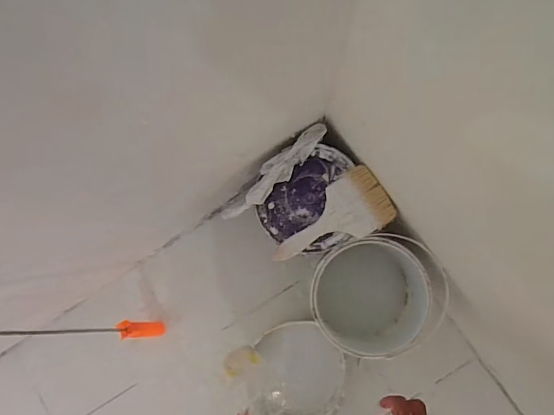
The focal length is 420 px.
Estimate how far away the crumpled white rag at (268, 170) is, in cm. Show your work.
Edges: (224, 218), (326, 126)
Real size across the line of sight ≈ 22.1 cm
Apparent size = sqrt((326 - 224)^2 + (218 - 126)^2) = 137 px
Depth = focal length * real size / apparent size = 420 * 22.1 / 137 = 67.8 cm
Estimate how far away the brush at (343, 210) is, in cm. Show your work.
Edges: (275, 259), (383, 187)
Real size across the line of sight ≈ 20.4 cm
Apparent size = sqrt((383 - 275)^2 + (259 - 187)^2) = 130 px
Depth = focal length * real size / apparent size = 420 * 20.4 / 130 = 65.9 cm
